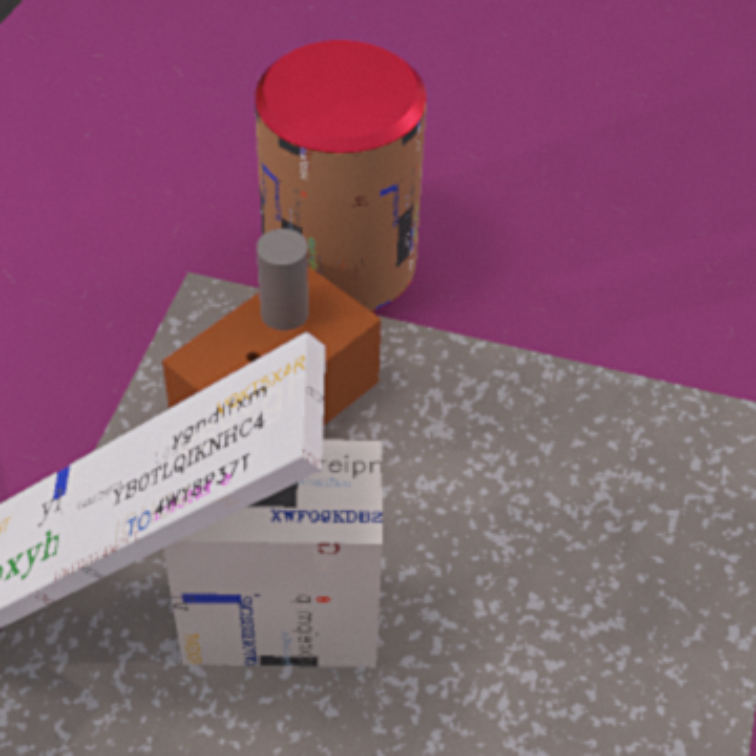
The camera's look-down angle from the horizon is 50 degrees.
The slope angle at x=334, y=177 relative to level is 90 degrees.
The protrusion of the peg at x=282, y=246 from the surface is 40 mm.
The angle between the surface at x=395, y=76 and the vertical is 89 degrees.
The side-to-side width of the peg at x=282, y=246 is 21 mm.
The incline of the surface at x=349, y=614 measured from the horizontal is 90 degrees.
